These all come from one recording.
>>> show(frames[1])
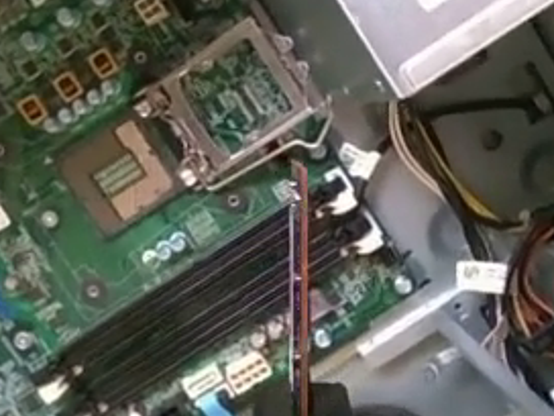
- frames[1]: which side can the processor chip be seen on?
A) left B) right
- A) left
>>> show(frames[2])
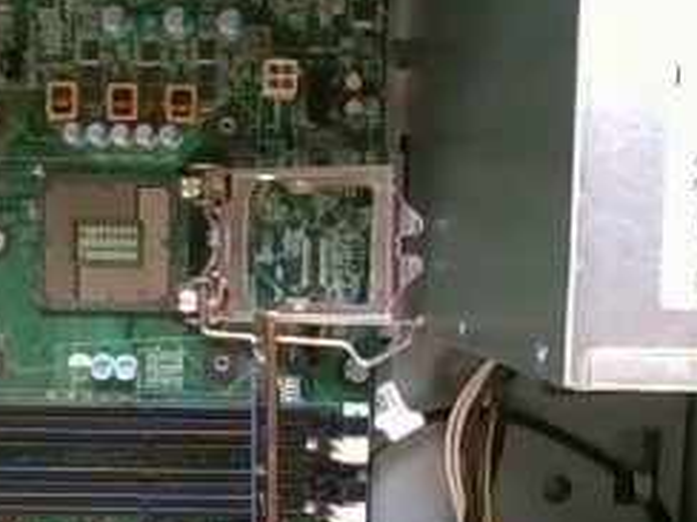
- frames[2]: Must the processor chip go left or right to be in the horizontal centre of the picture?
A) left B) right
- B) right
